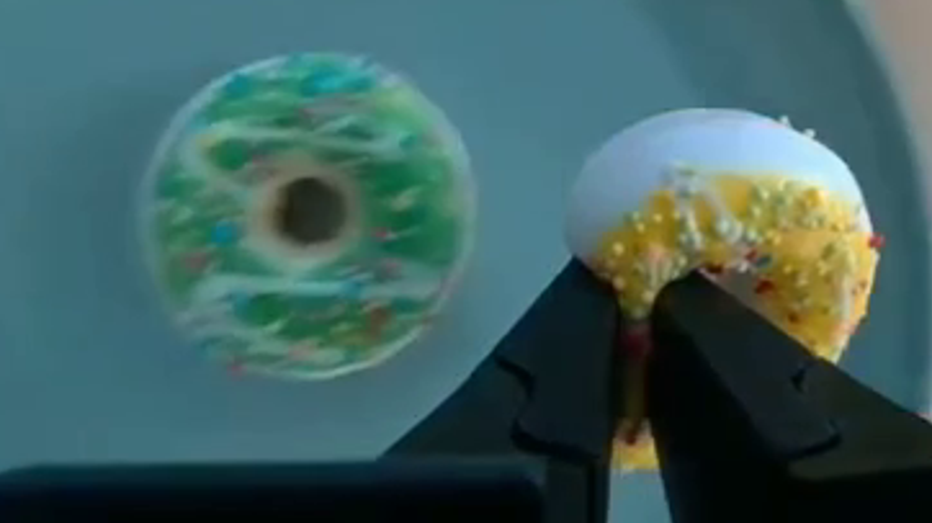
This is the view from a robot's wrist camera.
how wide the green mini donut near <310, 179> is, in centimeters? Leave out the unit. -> 5.1
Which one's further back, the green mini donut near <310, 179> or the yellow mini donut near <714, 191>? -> green mini donut
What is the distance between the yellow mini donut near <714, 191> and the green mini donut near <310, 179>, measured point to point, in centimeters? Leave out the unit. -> 6.7
